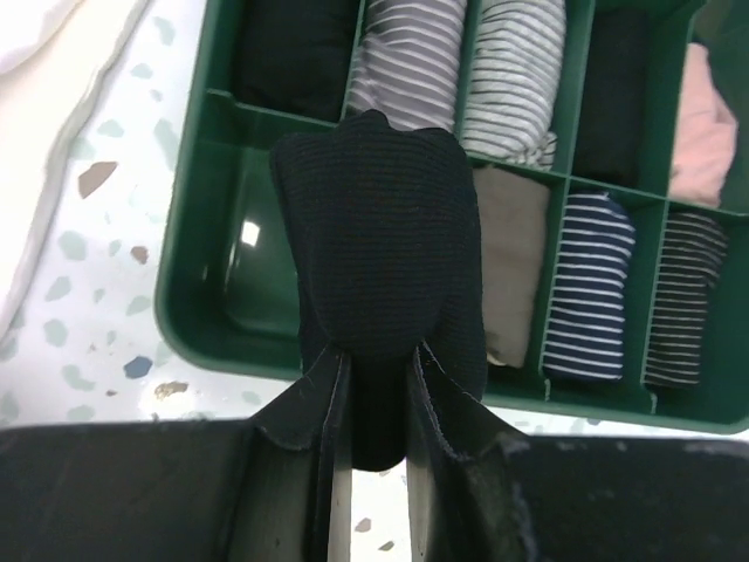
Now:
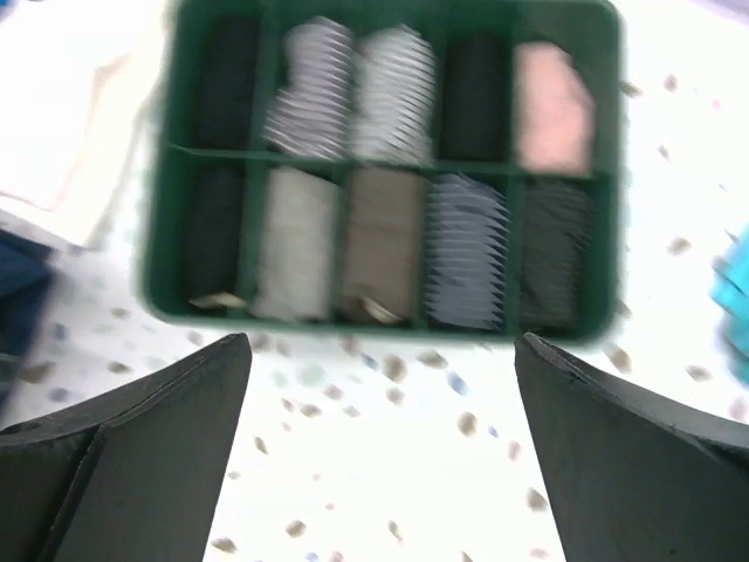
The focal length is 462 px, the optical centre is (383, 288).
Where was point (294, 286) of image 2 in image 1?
hidden
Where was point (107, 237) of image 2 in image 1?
[17, 337]
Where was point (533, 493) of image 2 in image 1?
out of view
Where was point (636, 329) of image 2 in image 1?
hidden
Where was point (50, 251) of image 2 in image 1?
out of view
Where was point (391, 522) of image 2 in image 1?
out of view
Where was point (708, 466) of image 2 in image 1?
on the gripper
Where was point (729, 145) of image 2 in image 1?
out of view
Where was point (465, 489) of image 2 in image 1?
out of view
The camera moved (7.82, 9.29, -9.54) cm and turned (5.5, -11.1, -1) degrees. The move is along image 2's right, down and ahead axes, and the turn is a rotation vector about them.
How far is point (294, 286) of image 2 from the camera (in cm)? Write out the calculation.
In image 1: hidden, so can't triangulate
Estimated depth ≈ 32.2 cm
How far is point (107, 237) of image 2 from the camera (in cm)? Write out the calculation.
In image 1: (17, 337)
Lens distortion: small
Corrected for the turn = (17, 337) rotated by (-5.5, 11.1, 1) degrees = (140, 369)
Disparity in y = 369 − 237 = 132 px
Pixels from centre = 369 − 288 = 81 px
Depth = (focal length × move down − pixels from centre × move ahead) ÷ disparity = (462 × 9.29 − 81 × (-9.54)) ÷ 132 = (4291.98 − (-772.74)) ÷ 132 = 5064.72 ÷ 132 = 38.4 cm
